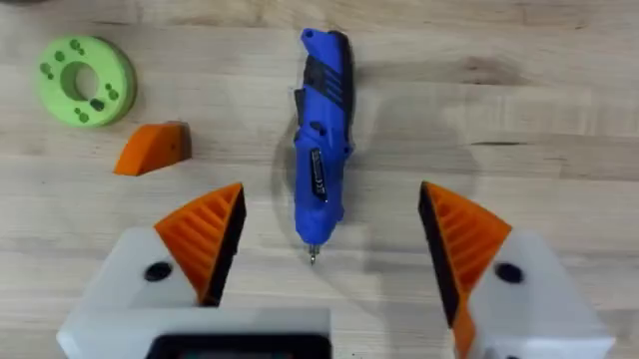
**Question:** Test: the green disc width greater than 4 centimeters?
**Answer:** yes

